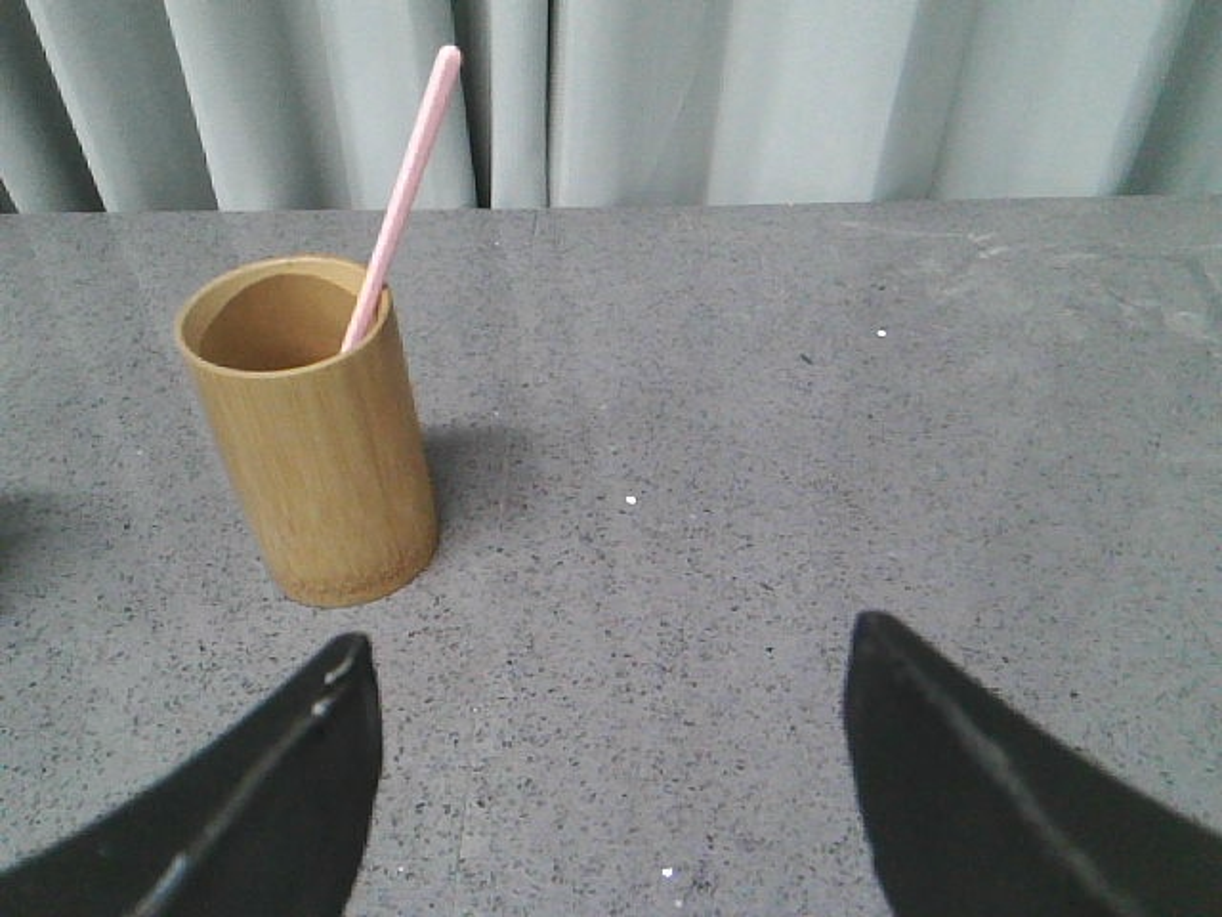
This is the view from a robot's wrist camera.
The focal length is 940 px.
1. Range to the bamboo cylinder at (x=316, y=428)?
34.1 centimetres
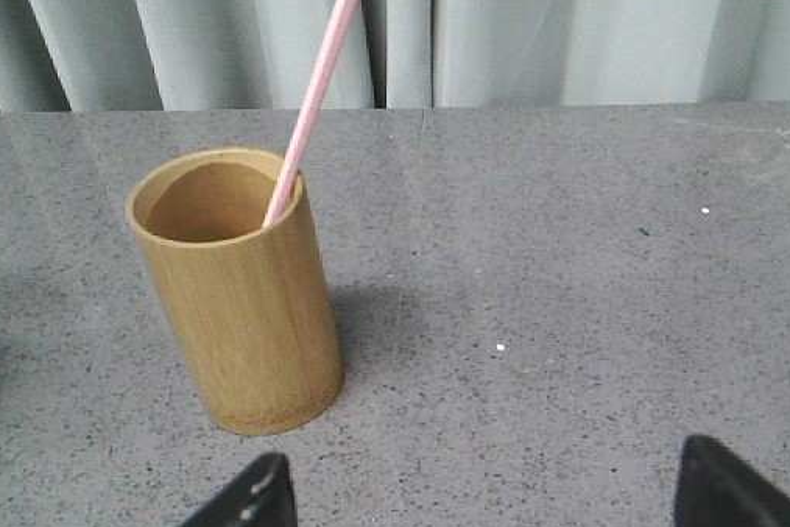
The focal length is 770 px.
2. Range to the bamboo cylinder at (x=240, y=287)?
33.9 centimetres
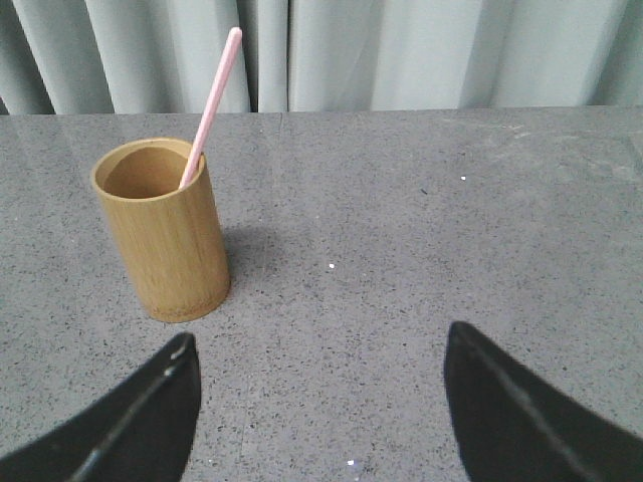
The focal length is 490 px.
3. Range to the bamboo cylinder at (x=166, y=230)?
34.2 centimetres
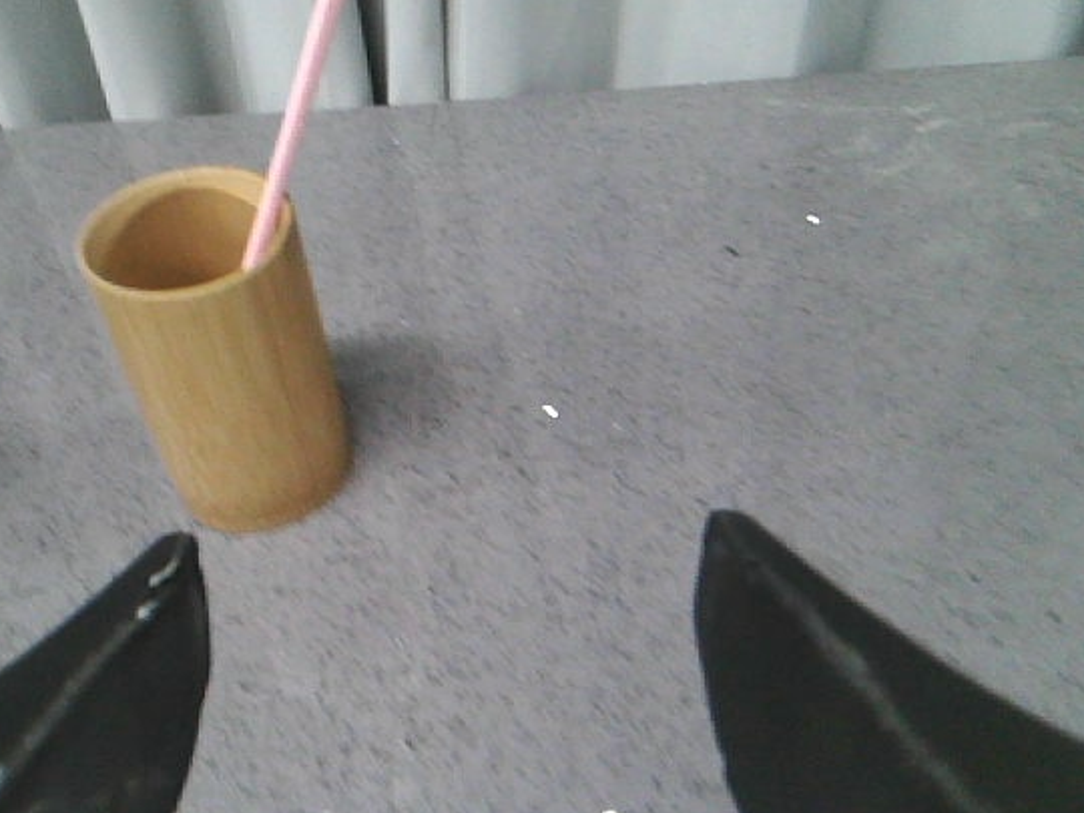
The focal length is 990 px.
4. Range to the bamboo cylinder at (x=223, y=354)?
34.8 centimetres
